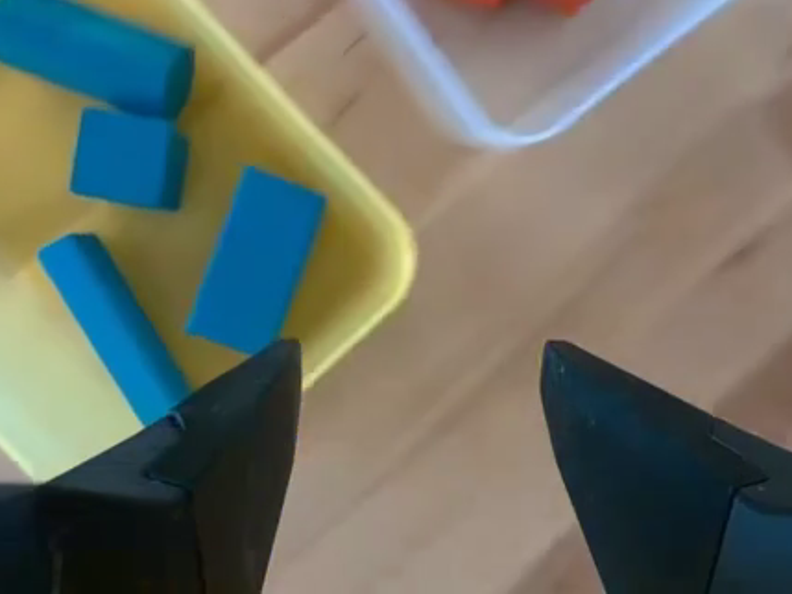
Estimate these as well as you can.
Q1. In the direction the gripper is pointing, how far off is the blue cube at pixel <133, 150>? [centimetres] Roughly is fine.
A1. 10 cm

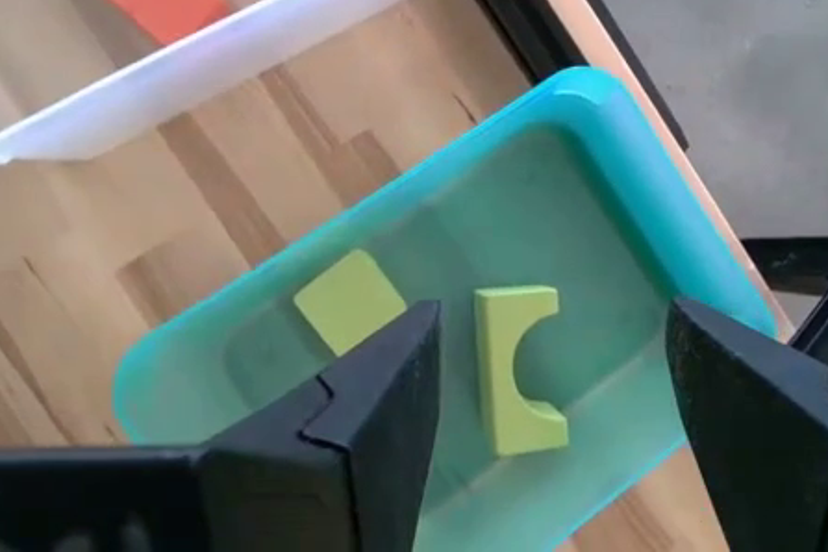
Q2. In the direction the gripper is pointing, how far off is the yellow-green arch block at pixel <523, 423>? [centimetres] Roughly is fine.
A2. 9 cm

